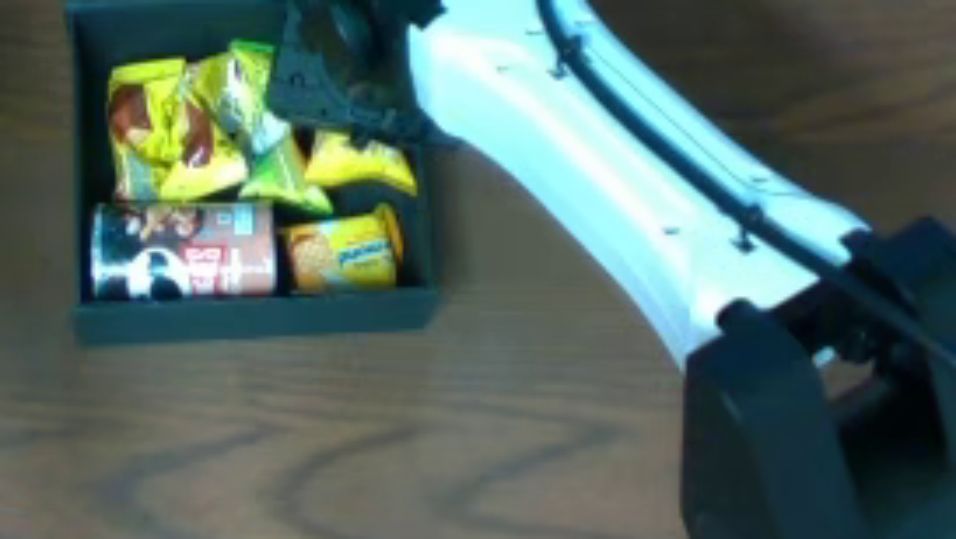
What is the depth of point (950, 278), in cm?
47.5
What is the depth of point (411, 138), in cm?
78.5
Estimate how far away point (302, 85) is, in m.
0.787
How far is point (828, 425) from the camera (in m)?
0.472
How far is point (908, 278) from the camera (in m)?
0.476
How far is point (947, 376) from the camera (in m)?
0.484
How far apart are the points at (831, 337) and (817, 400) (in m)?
0.050
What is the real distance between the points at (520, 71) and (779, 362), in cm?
14.7
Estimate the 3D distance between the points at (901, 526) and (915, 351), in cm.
5.7
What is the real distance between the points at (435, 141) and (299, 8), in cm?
9.4
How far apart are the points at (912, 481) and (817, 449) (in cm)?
5.1
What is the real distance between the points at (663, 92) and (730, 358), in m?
0.112
